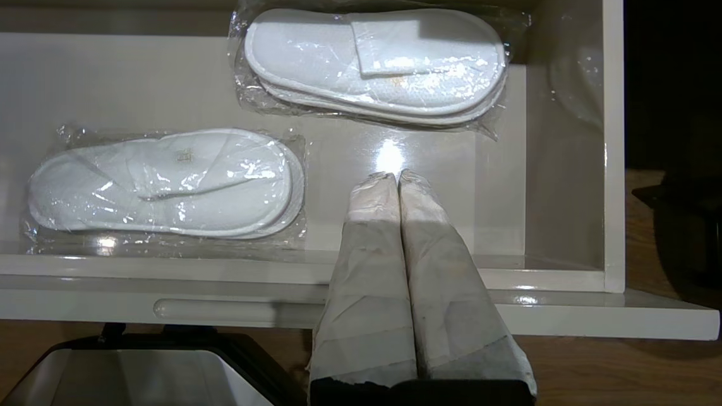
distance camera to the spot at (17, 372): 80.2 cm
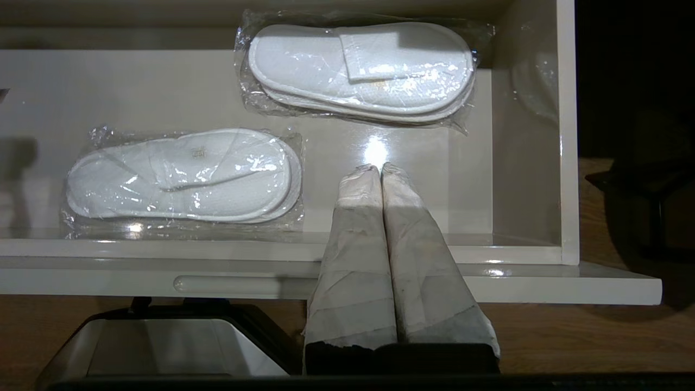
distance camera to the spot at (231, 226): 42.9 cm
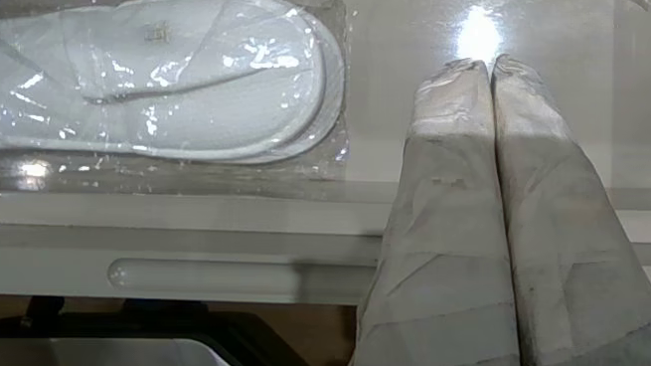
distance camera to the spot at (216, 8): 43.8 cm
